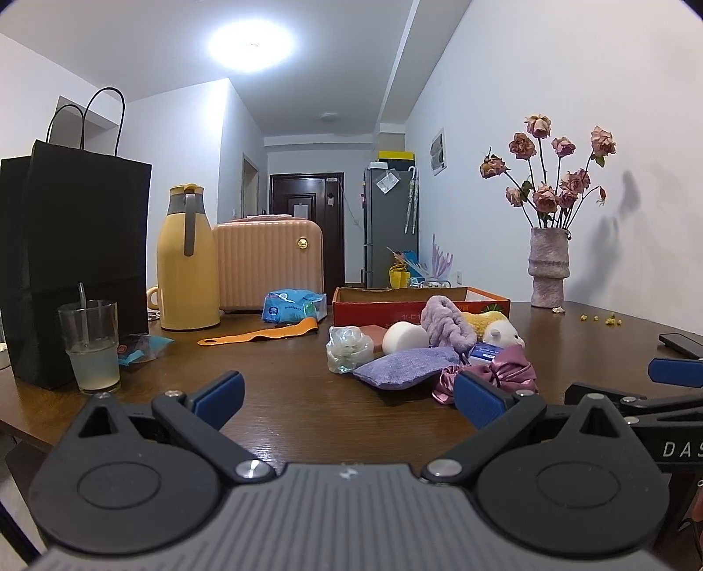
Query: Is there an open red cardboard box in view? True or false?
Result: True
Query: white foam ball visible? True or false?
Result: True
Query: Point to a black paper bag. If something is missing from the image, reply 'NOT_FOUND'.
Result: x=75, y=264
Query: Please tell me the depth of the spot at pixel x=364, y=81 as seen from the camera.
Result: 2966mm
Query: What's the range from the camera to the drink? If something is missing from the image, reply 'NOT_FOUND'.
Result: 286mm
Query: how far away is the spot at pixel x=460, y=248 from the camera in this shot
Result: 2209mm
